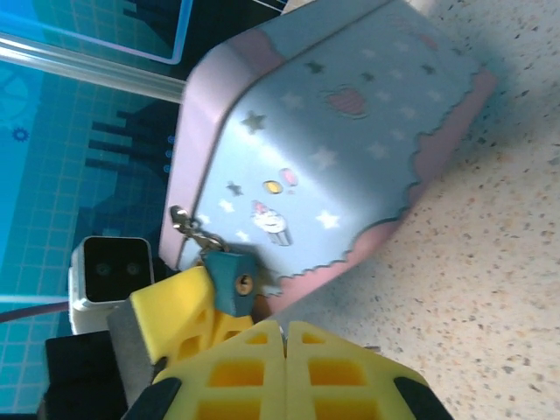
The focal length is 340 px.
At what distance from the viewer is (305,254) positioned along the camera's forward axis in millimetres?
117

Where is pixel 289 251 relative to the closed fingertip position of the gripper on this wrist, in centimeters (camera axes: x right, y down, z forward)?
(0.1, -2.1, 2.9)

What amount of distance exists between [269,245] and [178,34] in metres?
0.677

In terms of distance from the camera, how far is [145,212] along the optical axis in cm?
76.8

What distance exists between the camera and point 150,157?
79.1 centimetres

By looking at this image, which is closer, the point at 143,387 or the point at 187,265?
the point at 143,387

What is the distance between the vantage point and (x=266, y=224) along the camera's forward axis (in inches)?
4.79

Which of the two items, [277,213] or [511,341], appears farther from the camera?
[511,341]

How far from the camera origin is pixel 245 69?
10.2 cm

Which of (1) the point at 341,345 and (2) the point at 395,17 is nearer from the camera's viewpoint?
(1) the point at 341,345

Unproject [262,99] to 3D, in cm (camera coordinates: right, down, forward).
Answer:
(-0.6, -3.4, 10.1)

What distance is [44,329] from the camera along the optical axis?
2.153 feet

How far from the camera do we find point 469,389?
0.170m

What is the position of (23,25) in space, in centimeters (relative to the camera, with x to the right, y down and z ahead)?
(-50.7, -36.9, 66.8)

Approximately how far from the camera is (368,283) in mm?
256

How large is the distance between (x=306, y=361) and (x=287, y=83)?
7.8 centimetres

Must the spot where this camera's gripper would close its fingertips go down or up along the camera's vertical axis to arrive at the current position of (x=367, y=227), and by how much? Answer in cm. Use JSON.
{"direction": "up", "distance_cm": 3.1}

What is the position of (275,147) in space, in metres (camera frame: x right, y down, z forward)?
(-0.002, -0.019, 0.101)

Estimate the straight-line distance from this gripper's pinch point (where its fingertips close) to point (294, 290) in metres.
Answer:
0.042

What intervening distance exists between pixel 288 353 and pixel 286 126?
61mm

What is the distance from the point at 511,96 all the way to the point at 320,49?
0.116 meters

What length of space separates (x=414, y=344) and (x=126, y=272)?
0.600ft

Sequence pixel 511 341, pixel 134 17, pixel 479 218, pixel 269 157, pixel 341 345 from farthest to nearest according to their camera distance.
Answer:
pixel 134 17, pixel 479 218, pixel 511 341, pixel 269 157, pixel 341 345

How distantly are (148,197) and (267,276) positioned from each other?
0.703m

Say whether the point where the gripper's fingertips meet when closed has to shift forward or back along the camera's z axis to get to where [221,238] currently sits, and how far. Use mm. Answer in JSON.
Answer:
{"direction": "forward", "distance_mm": 54}

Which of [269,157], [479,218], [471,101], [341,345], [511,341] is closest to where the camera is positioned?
[341,345]

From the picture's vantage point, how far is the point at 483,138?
18.2 centimetres
